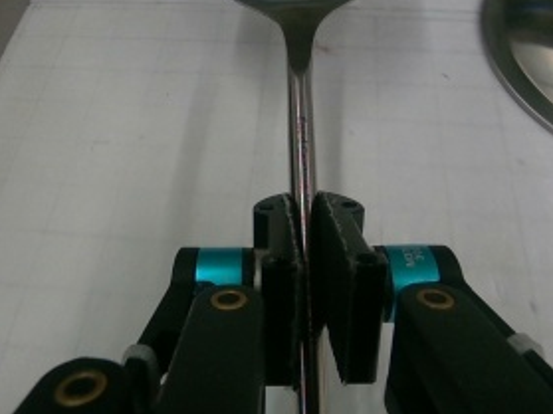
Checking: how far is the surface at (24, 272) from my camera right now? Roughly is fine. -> 15 cm
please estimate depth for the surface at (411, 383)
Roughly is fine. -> 7 cm
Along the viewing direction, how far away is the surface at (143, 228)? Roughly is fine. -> 15 cm
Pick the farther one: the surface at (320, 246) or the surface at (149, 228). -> The surface at (149, 228)
